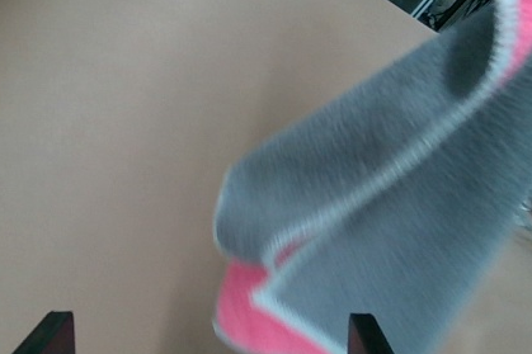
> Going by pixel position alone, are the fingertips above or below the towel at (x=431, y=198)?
below
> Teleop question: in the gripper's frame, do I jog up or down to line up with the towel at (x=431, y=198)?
up
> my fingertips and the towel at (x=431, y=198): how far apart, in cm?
10.3
